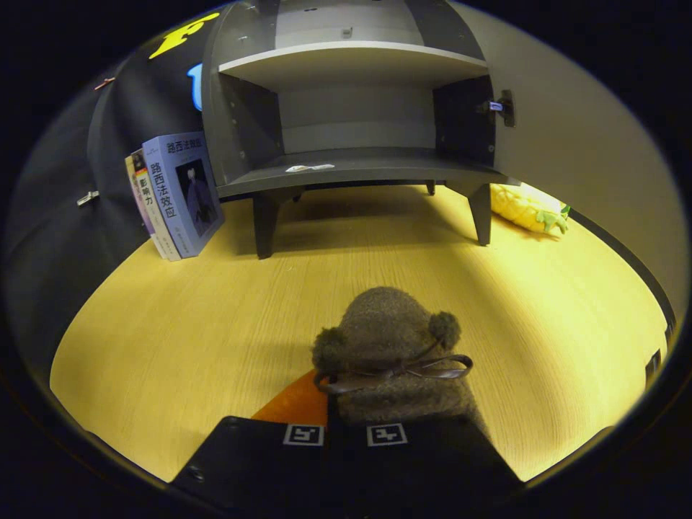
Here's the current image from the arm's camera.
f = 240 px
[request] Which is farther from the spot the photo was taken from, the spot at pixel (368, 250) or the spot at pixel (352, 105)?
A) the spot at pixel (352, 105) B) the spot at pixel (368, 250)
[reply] A
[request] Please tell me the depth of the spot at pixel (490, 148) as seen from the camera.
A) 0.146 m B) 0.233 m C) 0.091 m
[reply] B
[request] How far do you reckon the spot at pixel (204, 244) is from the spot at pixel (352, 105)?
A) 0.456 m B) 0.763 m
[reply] A
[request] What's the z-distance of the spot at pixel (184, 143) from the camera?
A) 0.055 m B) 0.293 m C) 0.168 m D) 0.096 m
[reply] B
